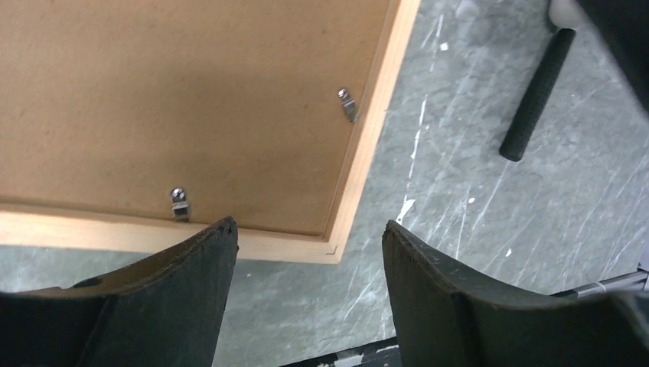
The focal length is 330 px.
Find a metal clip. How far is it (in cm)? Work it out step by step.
Pixel: (347, 102)
Edge pixels: (342, 88), (354, 120)
Apparent span = √((354 - 342)² + (120 - 88)²) = 34 px
Physical span ≈ 2.2 cm
Distance = focal length × physical span / apparent span = 330 × 2.2 / 34 = 21.4 cm
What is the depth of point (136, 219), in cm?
16.9
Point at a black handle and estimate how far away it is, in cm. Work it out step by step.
Pixel: (544, 79)
Edge pixels: (508, 158), (566, 29)
Apparent span = √((566 - 508)² + (158 - 29)²) = 141 px
Physical span ≈ 12.7 cm
Distance = focal length × physical span / apparent span = 330 × 12.7 / 141 = 29.7 cm
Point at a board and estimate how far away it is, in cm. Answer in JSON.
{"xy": [167, 95], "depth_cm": 16.1}
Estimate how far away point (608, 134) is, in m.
0.411
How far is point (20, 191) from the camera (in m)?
0.145
